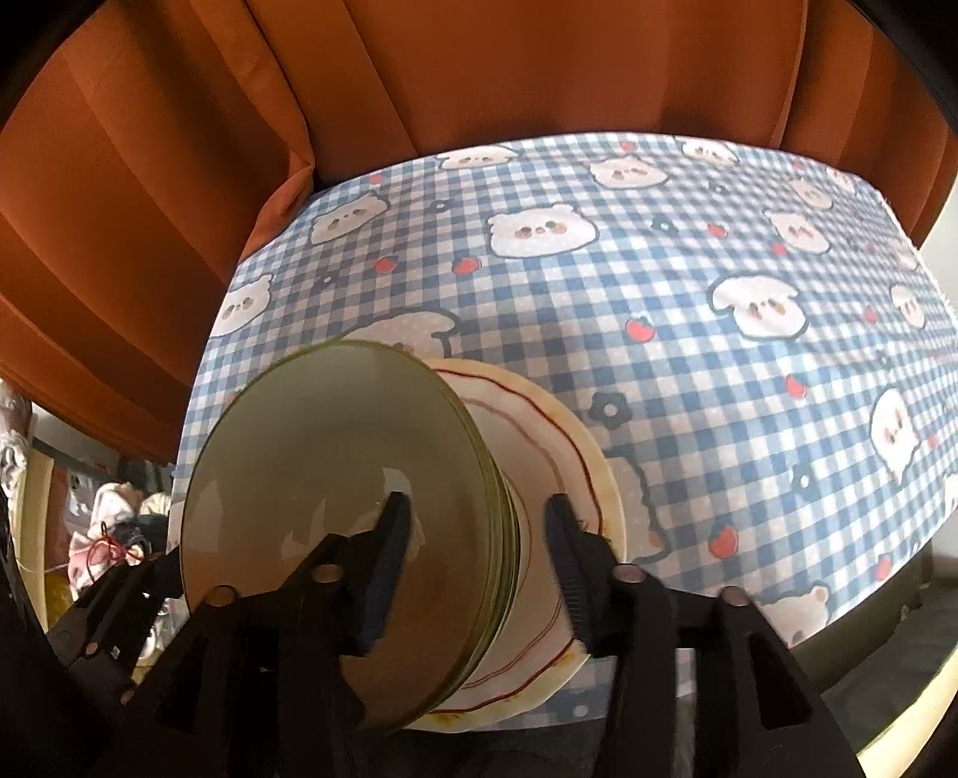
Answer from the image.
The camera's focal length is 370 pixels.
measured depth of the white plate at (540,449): 17.6 cm
